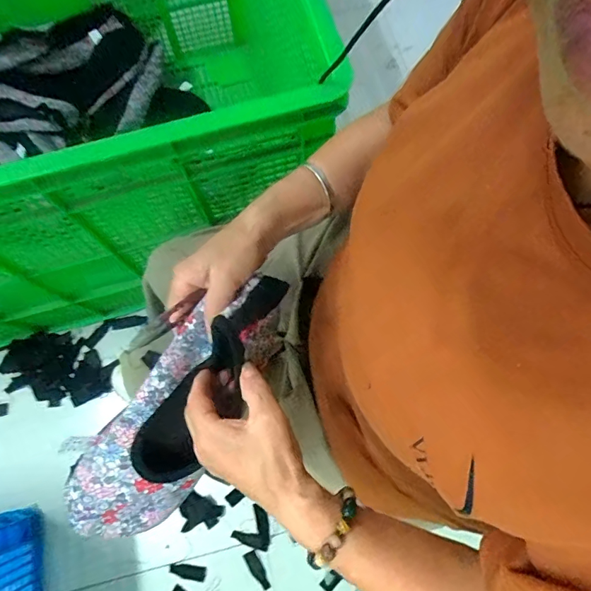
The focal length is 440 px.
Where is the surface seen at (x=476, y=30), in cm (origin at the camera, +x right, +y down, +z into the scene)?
(11.3, -16.5, 27.5)

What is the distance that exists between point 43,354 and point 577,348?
106.7 centimetres

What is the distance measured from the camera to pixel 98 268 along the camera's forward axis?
76.9 cm

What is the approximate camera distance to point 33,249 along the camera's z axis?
0.658 metres

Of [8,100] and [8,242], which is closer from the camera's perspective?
[8,242]

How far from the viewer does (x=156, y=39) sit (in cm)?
95.3

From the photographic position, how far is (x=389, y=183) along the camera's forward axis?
0.298m

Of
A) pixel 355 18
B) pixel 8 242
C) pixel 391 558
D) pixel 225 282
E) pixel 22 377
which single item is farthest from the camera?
pixel 355 18

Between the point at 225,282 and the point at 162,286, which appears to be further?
the point at 162,286

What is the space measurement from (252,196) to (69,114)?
0.703 meters

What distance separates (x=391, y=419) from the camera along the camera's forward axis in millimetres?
253

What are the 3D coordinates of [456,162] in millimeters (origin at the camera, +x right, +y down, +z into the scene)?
(89, -74, 246)

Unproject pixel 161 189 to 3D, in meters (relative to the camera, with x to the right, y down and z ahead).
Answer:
(-0.183, -0.145, 0.602)

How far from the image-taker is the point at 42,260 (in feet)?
2.259

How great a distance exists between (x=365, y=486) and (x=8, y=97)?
1289mm

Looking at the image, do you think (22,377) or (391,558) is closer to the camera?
(391,558)

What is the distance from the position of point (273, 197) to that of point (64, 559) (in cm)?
88.0

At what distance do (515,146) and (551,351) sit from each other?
9.7 centimetres

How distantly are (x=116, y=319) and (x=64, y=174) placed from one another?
558mm

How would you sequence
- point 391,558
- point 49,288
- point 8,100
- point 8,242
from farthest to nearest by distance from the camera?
1. point 8,100
2. point 49,288
3. point 8,242
4. point 391,558

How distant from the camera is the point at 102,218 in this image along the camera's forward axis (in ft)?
2.059

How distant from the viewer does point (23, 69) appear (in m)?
1.138

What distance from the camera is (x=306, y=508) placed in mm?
298
